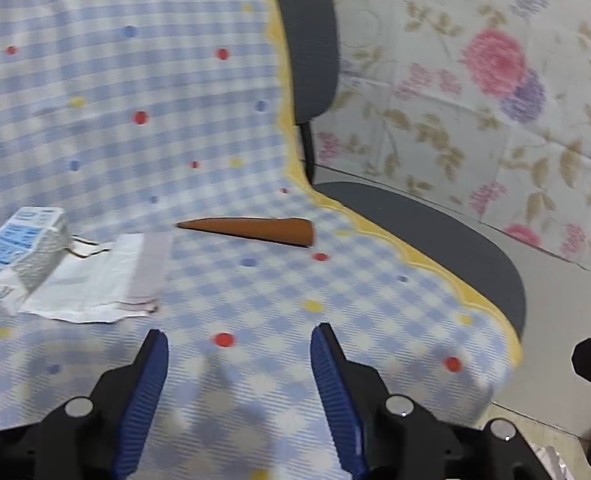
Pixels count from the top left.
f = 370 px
Prompt: Which sits in front relative to the camera, the surface at 194,326 or the surface at 219,208?
[a] the surface at 194,326 [b] the surface at 219,208
Response: a

Prompt: Out of the surface at 268,352 and the surface at 293,156, which is closer in?
[a] the surface at 293,156 [b] the surface at 268,352
Response: b

Prompt: Depth-wise, the surface at 167,252 or the surface at 517,58: which comes first?
[a] the surface at 517,58 [b] the surface at 167,252
Response: b

Prompt: Along the viewing direction, how far away is the surface at 176,304?
[a] 0.067 meters [b] 0.544 meters [c] 0.271 meters [d] 0.135 meters
Response: c

